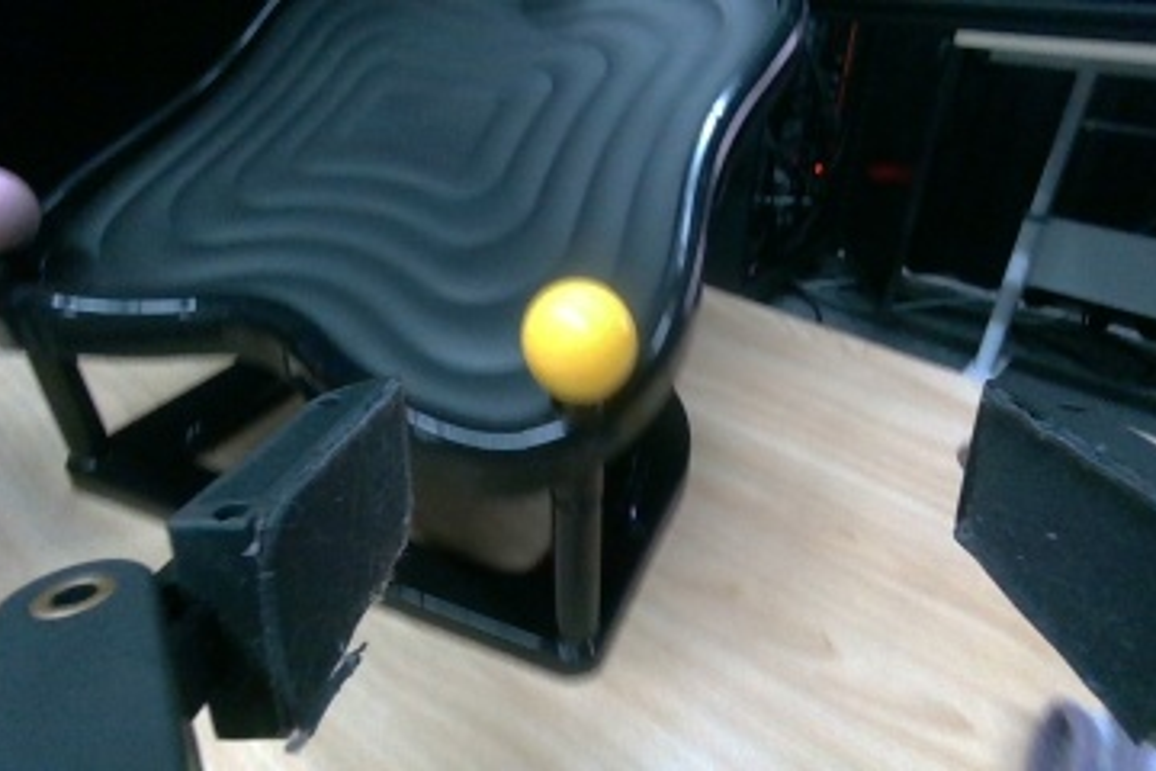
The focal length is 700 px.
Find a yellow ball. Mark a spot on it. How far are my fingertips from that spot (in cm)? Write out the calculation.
Where the fingertips would meet: pixel (670, 425), depth ≈ 11.2 cm
Yellow ball: pixel (579, 345), depth ≈ 18.0 cm
Forward = object depth - fingertip depth = 18.0 - 11.2 = 6.8 cm
Right of the fingertips ≈ -1.8 cm
Down from the fingertips ≈ -1.7 cm
Total distance = sqrt(forward^2 + right^2 + down^2) = sqrt(6.8^2 + (-1.8)^2 + (-1.7)^2) = 7.2 cm
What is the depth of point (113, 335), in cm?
24.9
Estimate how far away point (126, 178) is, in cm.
31.0
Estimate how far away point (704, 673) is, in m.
0.25
